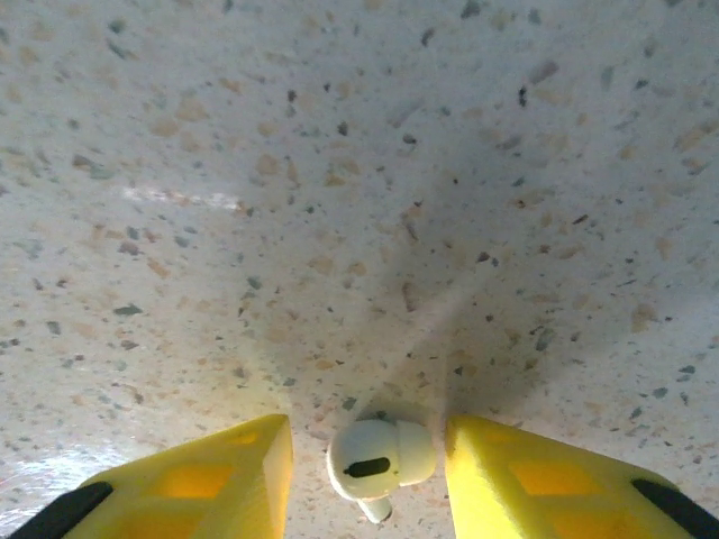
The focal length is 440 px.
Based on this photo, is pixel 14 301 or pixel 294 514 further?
pixel 294 514

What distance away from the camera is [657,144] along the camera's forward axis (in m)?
0.060

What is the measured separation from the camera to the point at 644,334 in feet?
0.253

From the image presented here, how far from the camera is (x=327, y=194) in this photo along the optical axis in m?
0.069

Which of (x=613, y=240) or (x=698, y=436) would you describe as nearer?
(x=613, y=240)

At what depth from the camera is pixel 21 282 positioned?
0.083 metres

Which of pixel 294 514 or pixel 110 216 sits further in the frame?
pixel 294 514

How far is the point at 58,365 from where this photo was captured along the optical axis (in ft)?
0.308

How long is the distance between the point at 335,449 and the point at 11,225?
0.072m

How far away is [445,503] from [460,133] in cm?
9.1

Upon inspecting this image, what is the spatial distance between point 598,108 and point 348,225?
0.127 feet

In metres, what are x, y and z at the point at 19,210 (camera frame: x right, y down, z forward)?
(-0.058, -0.011, 0.074)

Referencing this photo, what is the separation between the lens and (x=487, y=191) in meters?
0.066

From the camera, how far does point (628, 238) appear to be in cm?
6.8

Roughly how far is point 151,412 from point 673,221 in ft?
0.356

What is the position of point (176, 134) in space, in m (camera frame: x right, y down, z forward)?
(-0.027, -0.021, 0.065)

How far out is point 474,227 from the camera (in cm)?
6.9
